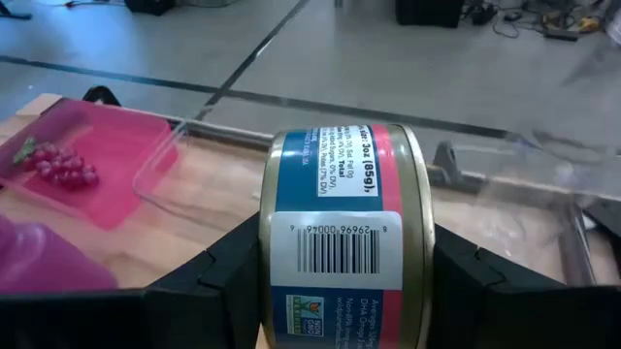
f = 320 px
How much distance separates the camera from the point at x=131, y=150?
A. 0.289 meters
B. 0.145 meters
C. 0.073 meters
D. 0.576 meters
D. 0.576 meters
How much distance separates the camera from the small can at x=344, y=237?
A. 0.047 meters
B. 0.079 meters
B. 0.079 meters
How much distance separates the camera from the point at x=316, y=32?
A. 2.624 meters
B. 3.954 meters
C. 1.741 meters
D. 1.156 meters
A. 2.624 meters
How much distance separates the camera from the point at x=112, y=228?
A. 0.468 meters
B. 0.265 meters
A. 0.468 meters
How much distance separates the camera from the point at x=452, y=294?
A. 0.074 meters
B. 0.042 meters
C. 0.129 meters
A. 0.074 meters
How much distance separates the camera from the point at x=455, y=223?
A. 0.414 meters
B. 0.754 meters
A. 0.414 meters
